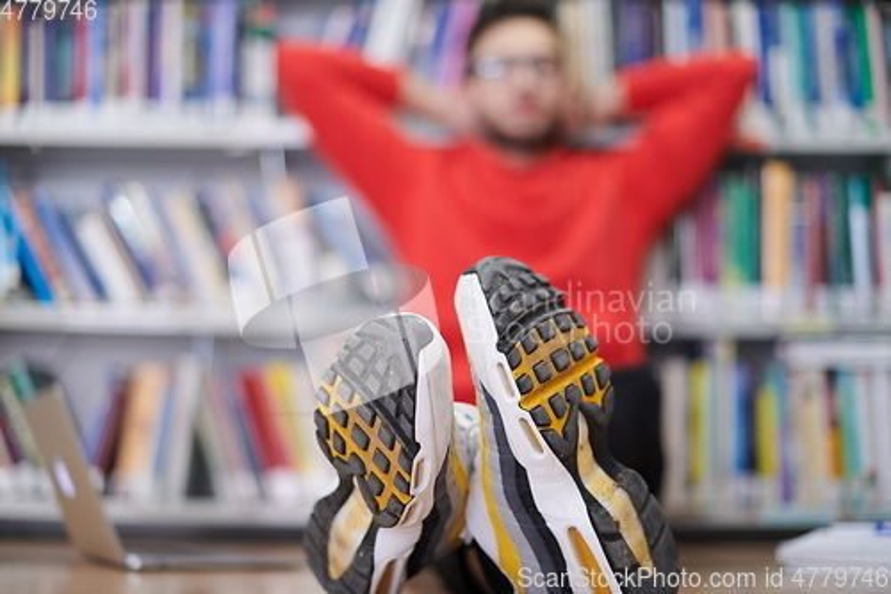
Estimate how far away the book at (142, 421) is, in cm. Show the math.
Edges: (150, 361), (129, 494)
Real size ≈ 19.5 cm
Apparent size = sqrt((150 - 129)^2 + (494 - 361)^2) = 135 px
Focal length ≈ 2210 px
Depth = focal length * real size / apparent size = 2210 * 19.5 / 135 = 319.2 cm
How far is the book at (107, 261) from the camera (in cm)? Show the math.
Edges: (83, 213), (128, 302)
Real size ≈ 14.5 cm
Apparent size = sqrt((128 - 83)^2 + (302 - 213)^2) = 100 px
Depth = focal length * real size / apparent size = 2210 * 14.5 / 100 = 320.4 cm
